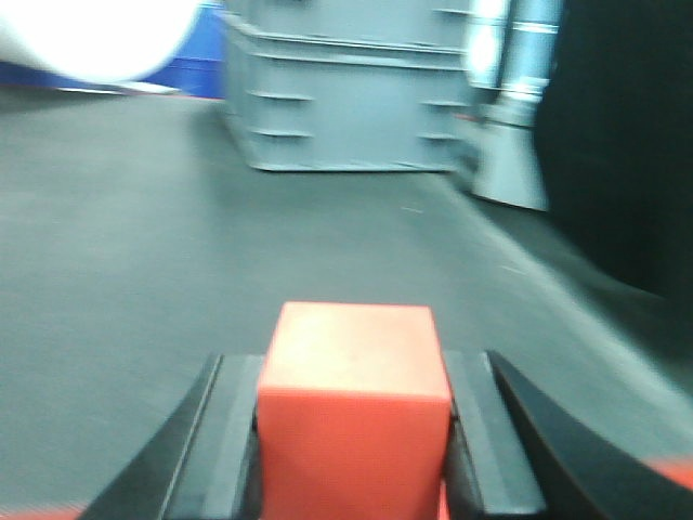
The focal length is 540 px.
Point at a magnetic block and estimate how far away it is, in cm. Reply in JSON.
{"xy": [353, 427], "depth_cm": 8.9}
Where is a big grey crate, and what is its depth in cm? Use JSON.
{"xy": [347, 99], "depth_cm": 93.2}
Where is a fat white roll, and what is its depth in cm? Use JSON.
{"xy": [88, 34], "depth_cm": 117.2}
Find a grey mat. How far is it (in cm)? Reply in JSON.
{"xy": [164, 271], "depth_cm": 61.4}
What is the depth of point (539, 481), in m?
0.074
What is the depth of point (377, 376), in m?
0.091
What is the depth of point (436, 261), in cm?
71.2
